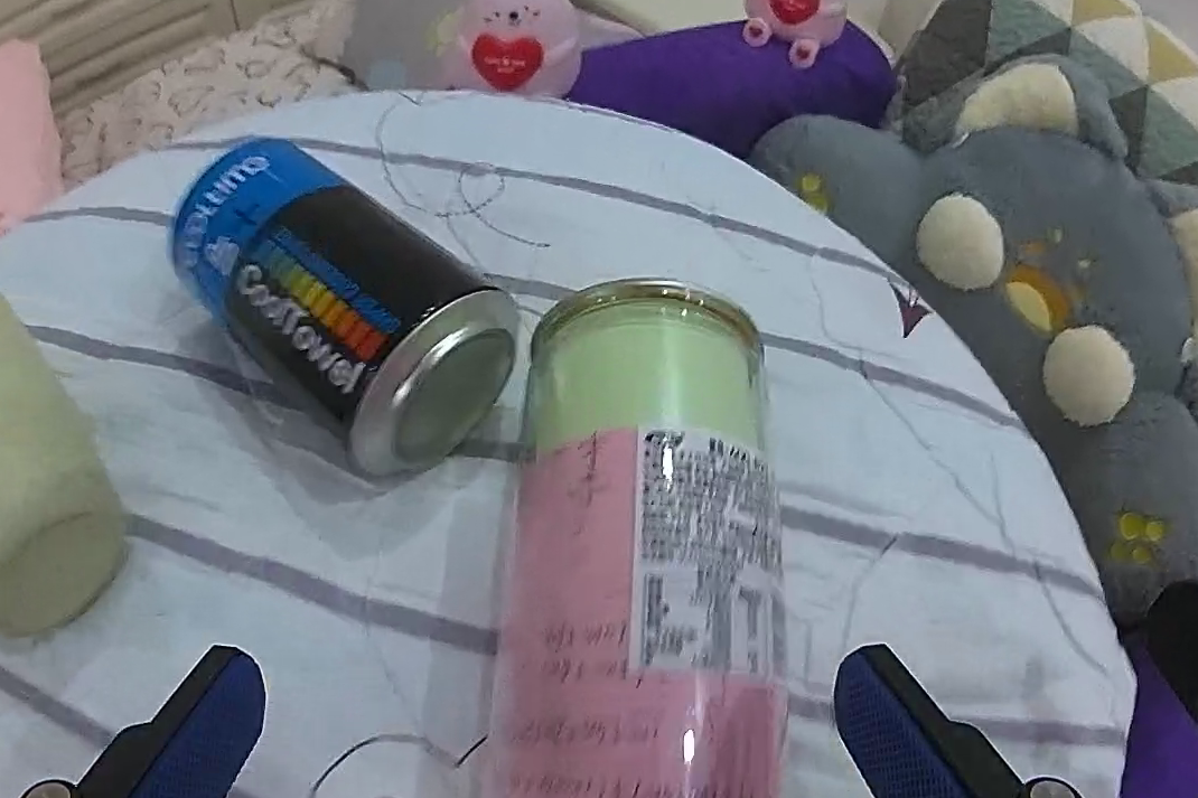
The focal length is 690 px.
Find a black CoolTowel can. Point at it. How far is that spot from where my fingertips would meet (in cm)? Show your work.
Where the fingertips would meet: pixel (542, 633), depth ~ 13.1 cm
Black CoolTowel can: pixel (364, 315), depth ~ 16.5 cm
Forward = object depth - fingertip depth = 16.5 - 13.1 = 3.4 cm
Right of the fingertips ~ -4.4 cm
Down from the fingertips ~ -6.9 cm
Distance = sqrt(forward**2 + right**2 + down**2) = sqrt(3.4**2 + (-4.4)**2 + (-6.9)**2) = 8.9 cm
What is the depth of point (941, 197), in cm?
56.0
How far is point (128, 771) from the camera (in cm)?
7.0
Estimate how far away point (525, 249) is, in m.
0.253
